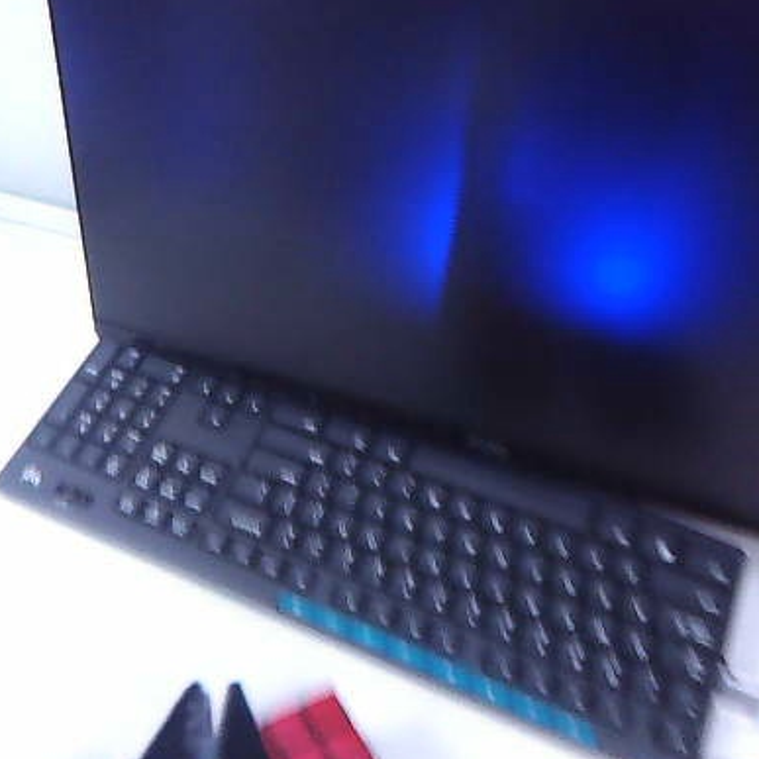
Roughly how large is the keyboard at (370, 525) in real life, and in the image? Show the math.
Real size ≈ 44.0 cm
Edge pixels: (59, 396), (717, 670)
Size in the image = sqrt((717 - 59)^2 + (670 - 396)^2) = 713 px
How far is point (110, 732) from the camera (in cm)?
46.9
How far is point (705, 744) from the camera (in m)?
0.450
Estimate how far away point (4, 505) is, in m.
0.594
